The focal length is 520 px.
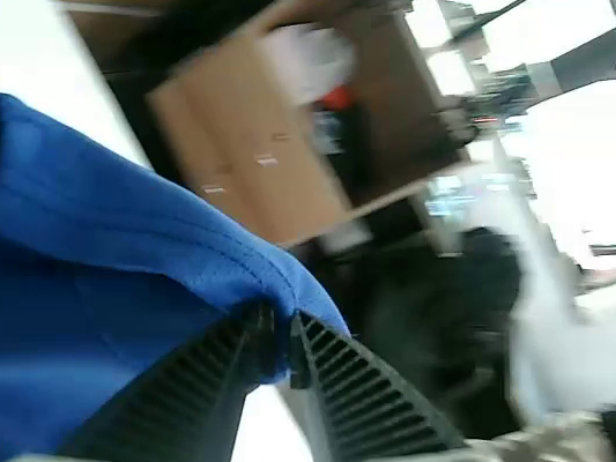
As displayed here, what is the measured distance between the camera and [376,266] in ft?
7.247

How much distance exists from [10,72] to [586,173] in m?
2.703

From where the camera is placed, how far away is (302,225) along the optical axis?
170.8 cm

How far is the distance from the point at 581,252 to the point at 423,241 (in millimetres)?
1051

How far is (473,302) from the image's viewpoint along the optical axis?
2185 mm

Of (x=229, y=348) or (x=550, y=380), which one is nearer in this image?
(x=229, y=348)

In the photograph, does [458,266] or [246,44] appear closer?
[246,44]

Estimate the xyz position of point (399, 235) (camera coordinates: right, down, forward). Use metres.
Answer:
(0.398, 0.018, 2.266)

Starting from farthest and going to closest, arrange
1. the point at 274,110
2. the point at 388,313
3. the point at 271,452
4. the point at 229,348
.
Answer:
the point at 388,313 > the point at 274,110 > the point at 271,452 > the point at 229,348

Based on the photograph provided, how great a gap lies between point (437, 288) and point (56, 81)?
1.858 meters

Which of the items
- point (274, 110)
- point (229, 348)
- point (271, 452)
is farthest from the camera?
point (274, 110)

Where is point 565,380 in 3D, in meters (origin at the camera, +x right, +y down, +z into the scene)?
(1.395, 0.811, 2.818)

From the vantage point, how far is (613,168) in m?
2.552

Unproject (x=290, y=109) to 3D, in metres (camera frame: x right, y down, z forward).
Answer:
(-0.054, -0.382, 1.640)

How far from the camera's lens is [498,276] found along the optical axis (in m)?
2.252

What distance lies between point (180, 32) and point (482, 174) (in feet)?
5.534

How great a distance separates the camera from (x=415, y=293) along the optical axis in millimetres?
2160

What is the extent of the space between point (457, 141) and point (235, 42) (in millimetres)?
782

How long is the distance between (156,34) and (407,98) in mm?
1262

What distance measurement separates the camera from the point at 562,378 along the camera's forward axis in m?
2.827

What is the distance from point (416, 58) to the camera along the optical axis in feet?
5.550

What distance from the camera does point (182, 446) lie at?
3.33 inches

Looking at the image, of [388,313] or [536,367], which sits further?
[536,367]
